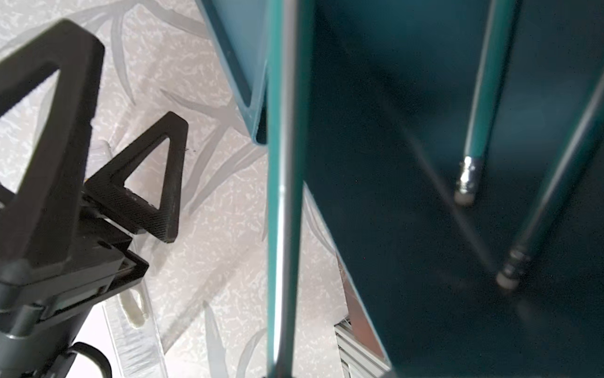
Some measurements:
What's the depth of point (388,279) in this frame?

12.0 cm

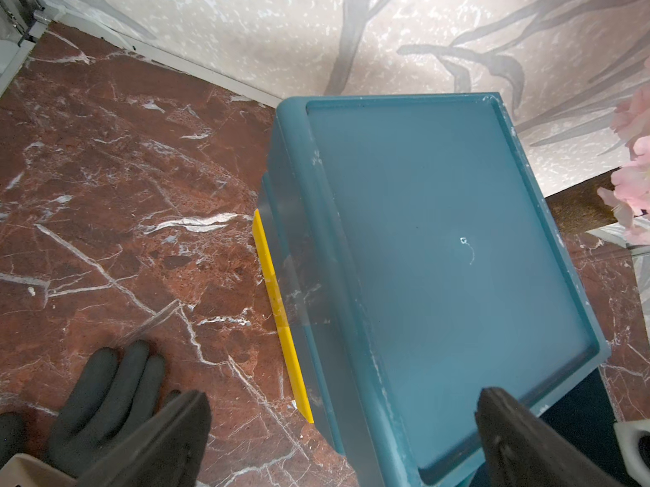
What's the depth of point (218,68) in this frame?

42.4 cm

